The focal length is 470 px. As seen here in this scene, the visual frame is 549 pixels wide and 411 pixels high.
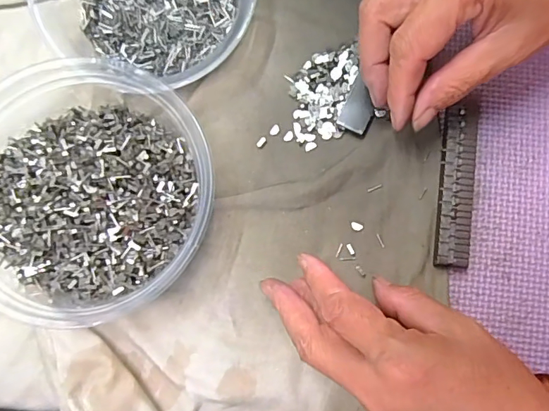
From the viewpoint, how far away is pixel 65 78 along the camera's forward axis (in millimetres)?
260

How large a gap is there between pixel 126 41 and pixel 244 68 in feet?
0.233

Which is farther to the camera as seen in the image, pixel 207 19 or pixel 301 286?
pixel 207 19

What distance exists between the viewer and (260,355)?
10.19 inches

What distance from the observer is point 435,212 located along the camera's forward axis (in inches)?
10.56

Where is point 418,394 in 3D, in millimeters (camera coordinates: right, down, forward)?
(59, 77, 180)

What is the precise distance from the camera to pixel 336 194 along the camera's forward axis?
10.92 inches

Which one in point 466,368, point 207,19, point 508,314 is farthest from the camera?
point 207,19

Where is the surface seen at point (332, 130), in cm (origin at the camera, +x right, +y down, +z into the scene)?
(3.6, -4.5, 28.7)

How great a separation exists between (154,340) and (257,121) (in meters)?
0.144

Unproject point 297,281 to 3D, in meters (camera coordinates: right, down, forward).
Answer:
(0.013, 0.044, 0.261)

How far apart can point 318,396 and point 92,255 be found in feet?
0.471

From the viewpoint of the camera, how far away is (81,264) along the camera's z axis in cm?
24.6

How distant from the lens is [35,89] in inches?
10.22

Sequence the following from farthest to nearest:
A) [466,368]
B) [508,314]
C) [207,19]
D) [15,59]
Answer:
[15,59] → [207,19] → [508,314] → [466,368]

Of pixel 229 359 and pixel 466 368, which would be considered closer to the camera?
pixel 466 368

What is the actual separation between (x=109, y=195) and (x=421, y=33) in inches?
6.69

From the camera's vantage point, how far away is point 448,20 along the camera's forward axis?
0.210 meters

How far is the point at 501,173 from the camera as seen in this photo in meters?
0.275

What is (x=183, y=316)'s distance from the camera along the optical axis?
0.270m

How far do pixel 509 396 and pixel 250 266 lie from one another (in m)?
0.151

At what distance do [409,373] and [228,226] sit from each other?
140 mm

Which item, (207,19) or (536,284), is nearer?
(536,284)
